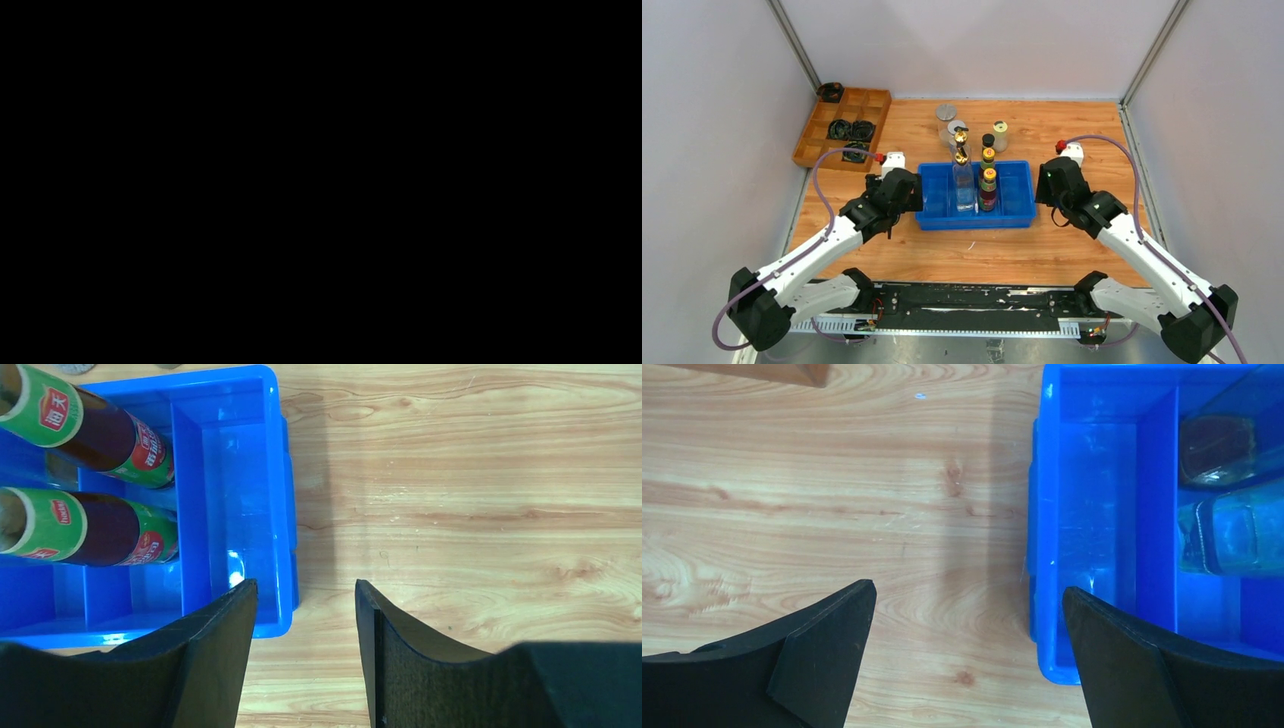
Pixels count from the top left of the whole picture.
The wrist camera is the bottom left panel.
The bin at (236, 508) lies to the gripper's left.
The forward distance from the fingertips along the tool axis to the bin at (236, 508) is 15.2 cm.
